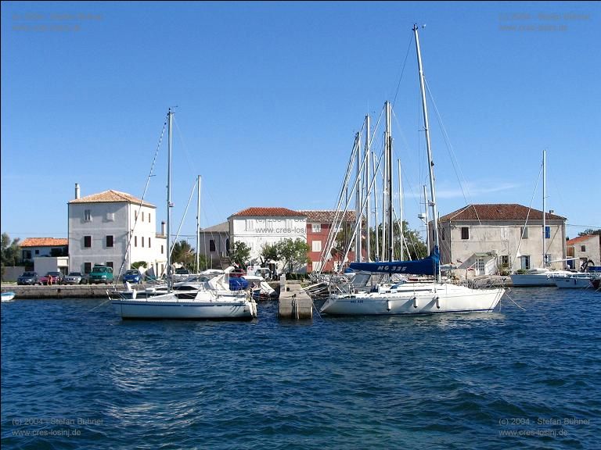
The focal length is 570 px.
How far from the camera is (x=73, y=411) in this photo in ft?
49.5

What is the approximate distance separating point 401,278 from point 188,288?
1477 centimetres

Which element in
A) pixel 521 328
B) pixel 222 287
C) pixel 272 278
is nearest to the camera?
pixel 521 328

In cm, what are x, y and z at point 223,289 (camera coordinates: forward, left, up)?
(3559, 479, -401)

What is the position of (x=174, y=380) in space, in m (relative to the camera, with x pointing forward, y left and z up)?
(18.61, 4.11, -5.05)

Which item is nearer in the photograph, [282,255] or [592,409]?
[592,409]

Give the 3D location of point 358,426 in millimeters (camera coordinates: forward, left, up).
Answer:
(13453, -1351, -4732)

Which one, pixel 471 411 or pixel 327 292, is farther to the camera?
pixel 327 292

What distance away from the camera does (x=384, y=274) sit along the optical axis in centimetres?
3841

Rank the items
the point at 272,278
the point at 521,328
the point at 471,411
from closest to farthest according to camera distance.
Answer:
the point at 471,411, the point at 521,328, the point at 272,278

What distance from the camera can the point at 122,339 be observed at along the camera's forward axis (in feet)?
90.1

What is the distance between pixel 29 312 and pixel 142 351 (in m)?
19.9

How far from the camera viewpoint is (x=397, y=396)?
1597 cm

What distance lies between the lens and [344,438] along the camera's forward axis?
1271 centimetres

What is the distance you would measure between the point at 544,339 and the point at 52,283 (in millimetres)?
46277

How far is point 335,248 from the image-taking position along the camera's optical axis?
67.4m

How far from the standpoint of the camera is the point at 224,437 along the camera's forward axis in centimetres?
1302

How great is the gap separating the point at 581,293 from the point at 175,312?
3668 cm

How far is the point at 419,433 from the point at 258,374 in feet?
24.6

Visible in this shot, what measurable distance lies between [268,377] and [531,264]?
5626 cm

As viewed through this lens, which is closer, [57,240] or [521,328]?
[521,328]

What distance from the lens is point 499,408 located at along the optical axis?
14828 millimetres

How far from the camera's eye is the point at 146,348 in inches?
973
